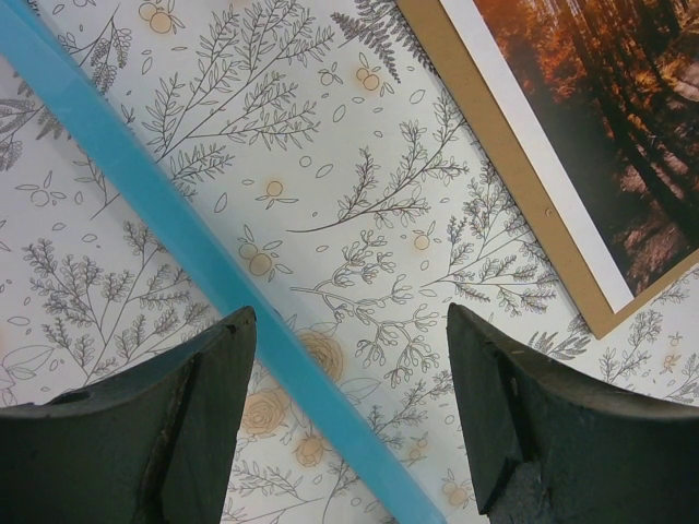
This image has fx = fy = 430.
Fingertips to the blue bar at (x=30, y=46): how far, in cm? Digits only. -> 18.7
